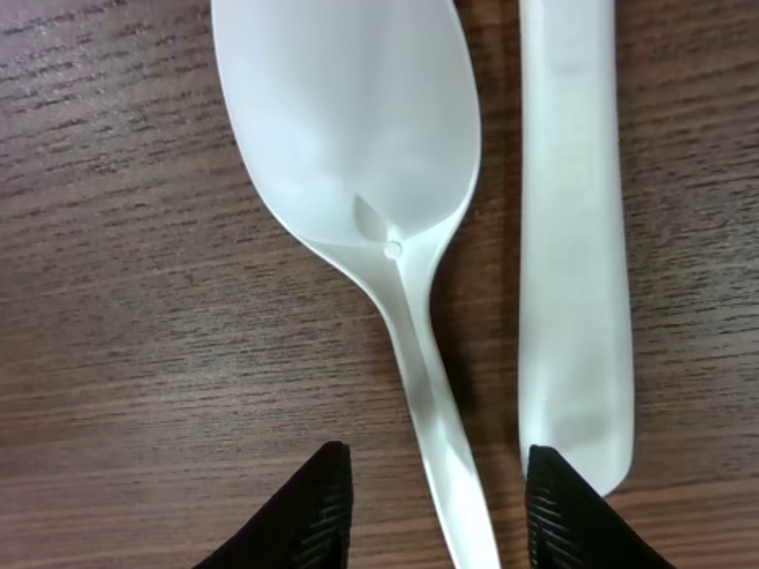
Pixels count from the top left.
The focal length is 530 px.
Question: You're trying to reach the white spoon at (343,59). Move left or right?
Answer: Left.

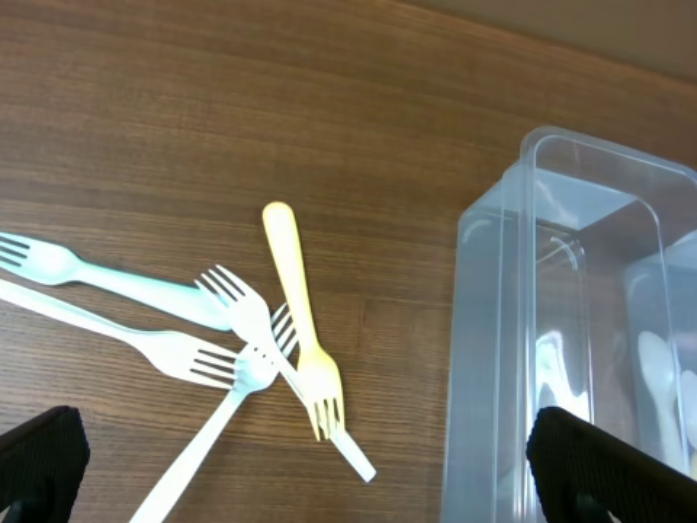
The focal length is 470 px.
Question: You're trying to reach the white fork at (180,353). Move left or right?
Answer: Left.

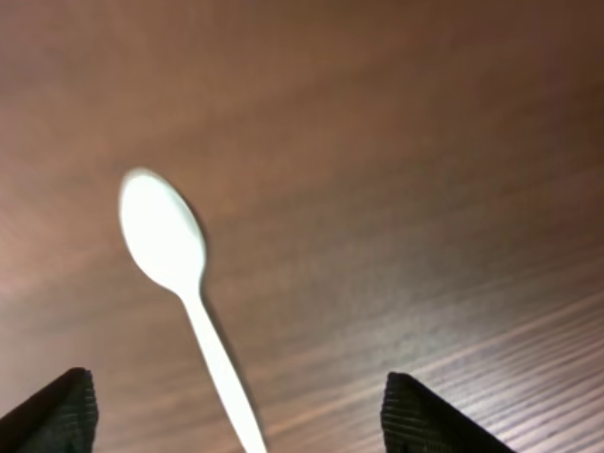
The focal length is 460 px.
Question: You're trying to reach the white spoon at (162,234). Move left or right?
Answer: Left.

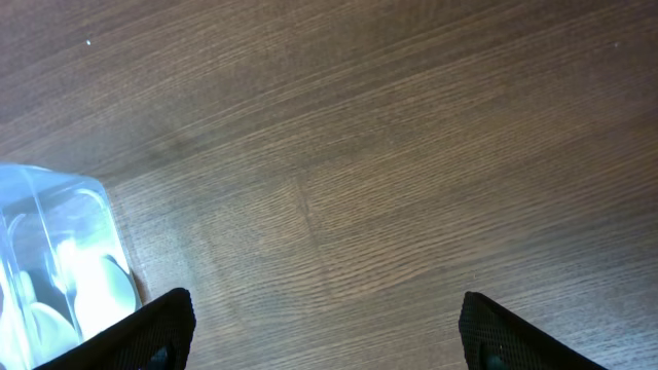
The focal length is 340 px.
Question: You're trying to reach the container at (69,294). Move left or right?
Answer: Left.

